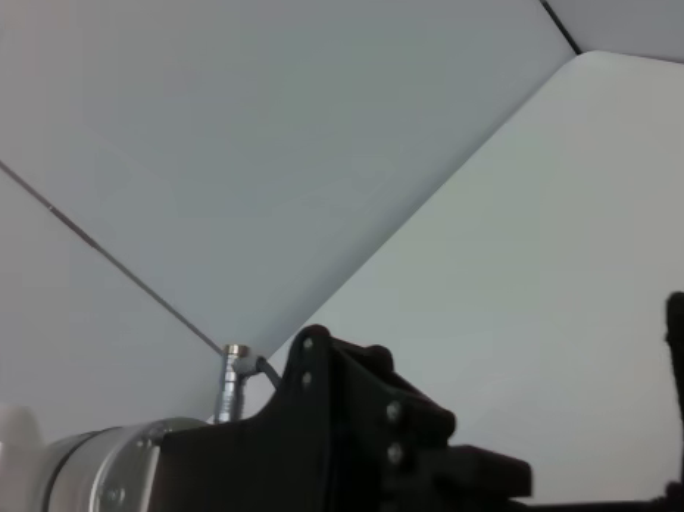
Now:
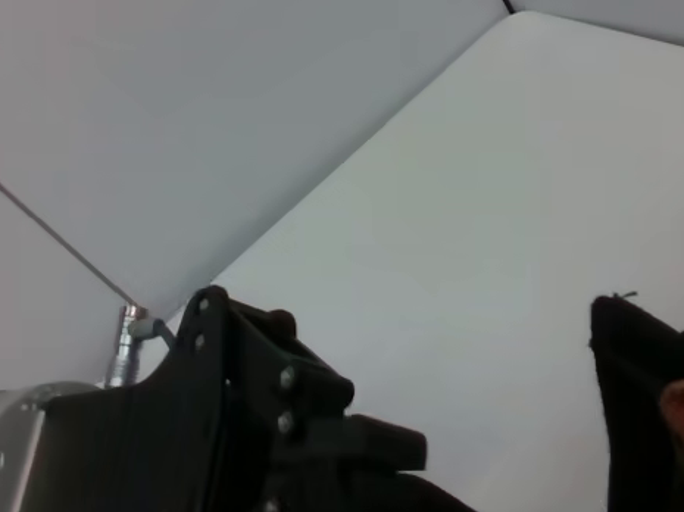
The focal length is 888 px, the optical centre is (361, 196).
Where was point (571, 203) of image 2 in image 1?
[641, 237]
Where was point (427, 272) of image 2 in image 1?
[501, 312]
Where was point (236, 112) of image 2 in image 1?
[312, 165]
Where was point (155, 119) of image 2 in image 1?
[236, 176]
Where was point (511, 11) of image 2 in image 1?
[577, 52]
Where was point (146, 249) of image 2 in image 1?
[233, 300]
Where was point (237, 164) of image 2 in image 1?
[315, 214]
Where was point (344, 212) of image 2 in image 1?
[420, 256]
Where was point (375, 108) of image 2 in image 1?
[447, 153]
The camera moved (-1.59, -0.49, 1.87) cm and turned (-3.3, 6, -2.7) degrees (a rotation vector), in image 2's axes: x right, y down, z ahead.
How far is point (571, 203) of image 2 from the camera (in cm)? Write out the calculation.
Same point in image 1: (641, 237)
Lens distortion: small
With the camera's turn undone = (641, 237) rotated by (3.3, -6, 2.7) degrees = (540, 196)
Disparity in x = 540 - 571 = -31 px
Pixels from centre = 540 - 361 = 179 px
Depth = (focal length × move right - pixels from centre × move ahead) / disparity = (888 × (-1.59) - 179 × 1.87) / (-31) = (-1411.92 - 334.73) / (-31) = -1746.65 / (-31) = 56.3 cm
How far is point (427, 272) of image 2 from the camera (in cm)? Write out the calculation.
Same point in image 1: (501, 312)
Lens distortion: small
With the camera's turn undone = (501, 312) rotated by (3.3, -6, 2.7) degrees = (402, 264)
Disparity in x = 402 - 427 = -25 px
Pixels from centre = 402 - 361 = 41 px
Depth = (focal length × move right - pixels from centre × move ahead) / disparity = (888 × (-1.59) - 41 × 1.87) / (-25) = (-1411.92 - 76.67) / (-25) = -1488.59 / (-25) = 59.5 cm
